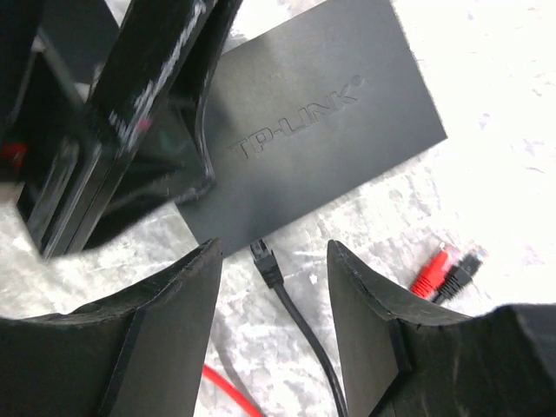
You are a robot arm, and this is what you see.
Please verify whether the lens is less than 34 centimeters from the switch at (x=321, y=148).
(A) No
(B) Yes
B
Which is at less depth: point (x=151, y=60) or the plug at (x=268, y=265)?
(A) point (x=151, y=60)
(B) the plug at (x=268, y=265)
A
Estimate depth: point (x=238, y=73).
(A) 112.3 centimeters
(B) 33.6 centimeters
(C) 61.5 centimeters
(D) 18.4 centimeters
D
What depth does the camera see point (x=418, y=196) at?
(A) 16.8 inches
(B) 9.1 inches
B
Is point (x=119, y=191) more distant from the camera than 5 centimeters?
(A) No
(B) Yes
B
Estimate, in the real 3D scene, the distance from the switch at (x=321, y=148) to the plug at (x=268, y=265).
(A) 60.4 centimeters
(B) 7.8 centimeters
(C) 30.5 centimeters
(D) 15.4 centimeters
B
